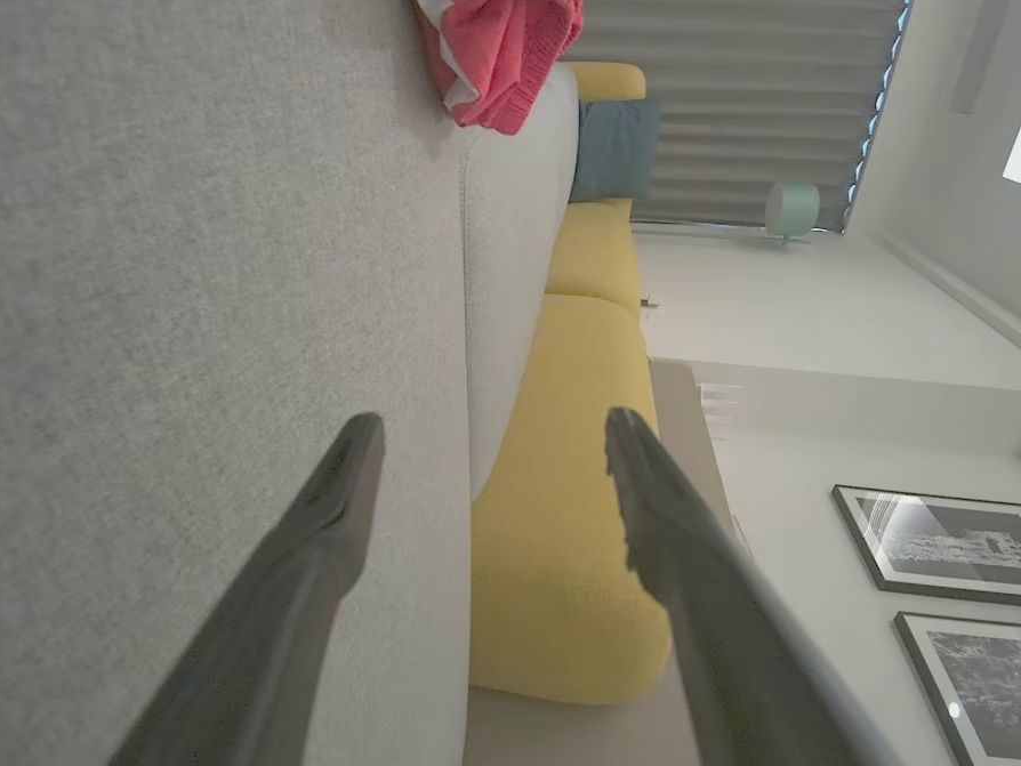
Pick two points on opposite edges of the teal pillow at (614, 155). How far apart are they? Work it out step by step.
Physical span ≈ 42.8 cm
Edge pixels: (610, 196), (621, 101)
Apparent span = √((621 − 610)² + (196 − 101)²) = 96 px
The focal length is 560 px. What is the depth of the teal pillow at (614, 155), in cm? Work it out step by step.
Depth = focal length × physical span ÷ apparent span = 560 × 42.8 ÷ 96 = 249.7 cm
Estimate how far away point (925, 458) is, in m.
2.014
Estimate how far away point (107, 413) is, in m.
0.118
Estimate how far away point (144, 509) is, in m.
0.131
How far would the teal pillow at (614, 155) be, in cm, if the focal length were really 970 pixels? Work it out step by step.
Depth = focal length × physical span ÷ apparent span = 970 × 42.8 ÷ 96 = 432.5 cm
